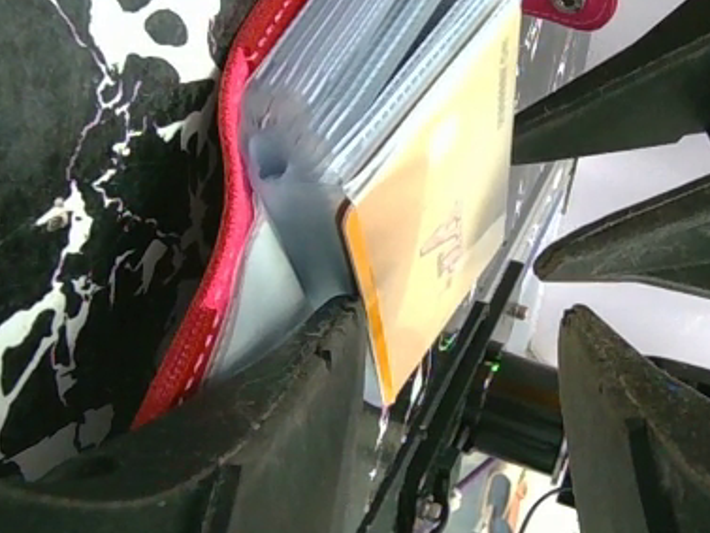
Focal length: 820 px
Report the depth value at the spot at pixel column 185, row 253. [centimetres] I'd say 13.7 centimetres.
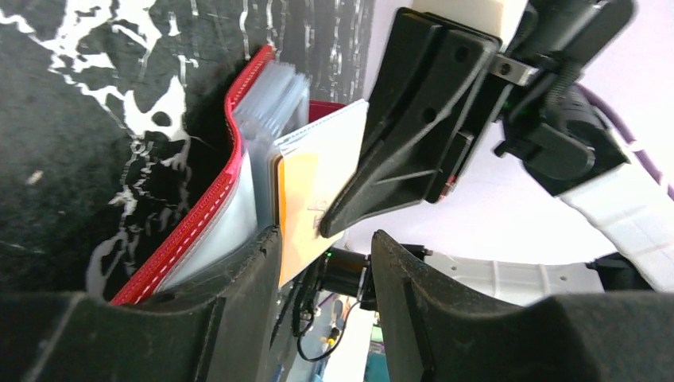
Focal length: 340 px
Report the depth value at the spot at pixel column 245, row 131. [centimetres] I'd say 13.1 centimetres.
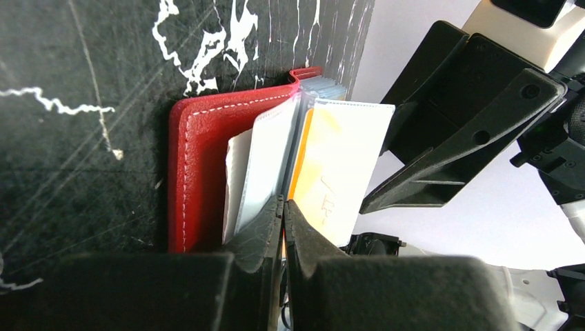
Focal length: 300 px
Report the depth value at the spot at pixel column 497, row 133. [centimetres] I'd say 17.1 centimetres.
